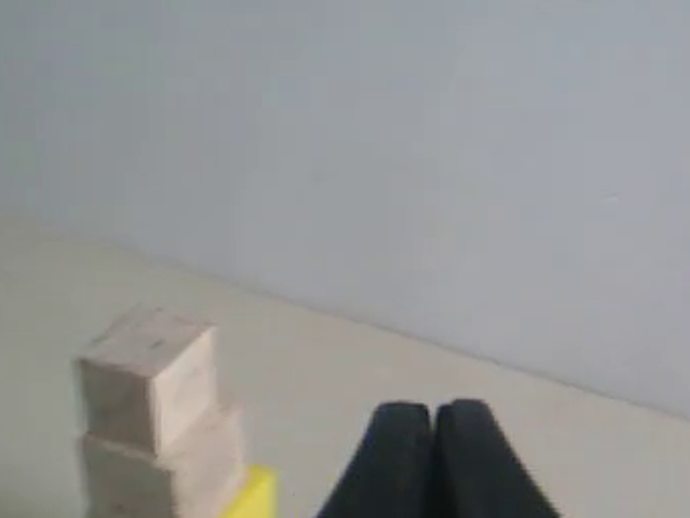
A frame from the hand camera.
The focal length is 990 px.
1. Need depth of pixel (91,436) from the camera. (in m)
Approximately 0.445 m
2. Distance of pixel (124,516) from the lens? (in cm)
Approximately 45.3 cm
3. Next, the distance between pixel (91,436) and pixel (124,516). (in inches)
Approximately 1.5 in
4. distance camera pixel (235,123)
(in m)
Approximately 0.798 m
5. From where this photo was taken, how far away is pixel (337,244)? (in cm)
Approximately 80.2 cm
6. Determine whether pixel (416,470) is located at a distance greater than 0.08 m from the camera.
Yes
